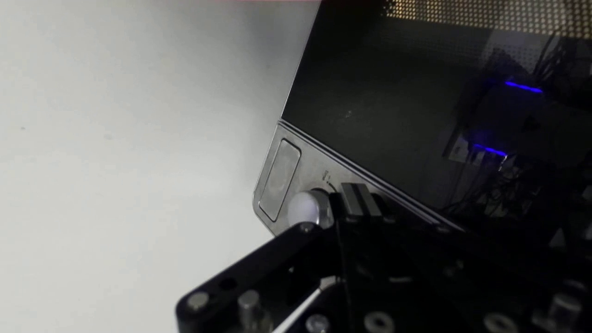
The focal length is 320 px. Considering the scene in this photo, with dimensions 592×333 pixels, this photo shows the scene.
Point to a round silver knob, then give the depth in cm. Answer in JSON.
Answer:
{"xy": [303, 209], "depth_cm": 19.8}

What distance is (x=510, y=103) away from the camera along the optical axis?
0.425ft

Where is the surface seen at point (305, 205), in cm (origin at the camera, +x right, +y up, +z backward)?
(0.9, -2.5, -19.7)

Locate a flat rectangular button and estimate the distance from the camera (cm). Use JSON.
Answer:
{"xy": [280, 180], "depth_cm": 23.8}

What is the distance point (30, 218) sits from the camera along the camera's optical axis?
19.4 centimetres

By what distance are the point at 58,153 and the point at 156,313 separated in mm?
164

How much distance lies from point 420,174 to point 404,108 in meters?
0.036

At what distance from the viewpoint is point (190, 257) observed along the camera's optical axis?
0.271 metres

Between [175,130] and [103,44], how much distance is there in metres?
0.065

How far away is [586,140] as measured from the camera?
0.363 ft

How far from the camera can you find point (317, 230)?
0.124m

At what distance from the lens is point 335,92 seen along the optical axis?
20.4 centimetres

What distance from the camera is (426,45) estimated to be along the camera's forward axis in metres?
0.161

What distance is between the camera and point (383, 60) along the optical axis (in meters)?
0.179

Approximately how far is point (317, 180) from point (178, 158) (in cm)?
10.1

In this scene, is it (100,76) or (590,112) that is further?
(100,76)

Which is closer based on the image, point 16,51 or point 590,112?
point 590,112

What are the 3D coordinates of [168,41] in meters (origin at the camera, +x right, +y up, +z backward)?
(-0.075, 0.076, -0.192)

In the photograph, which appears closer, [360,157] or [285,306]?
[285,306]
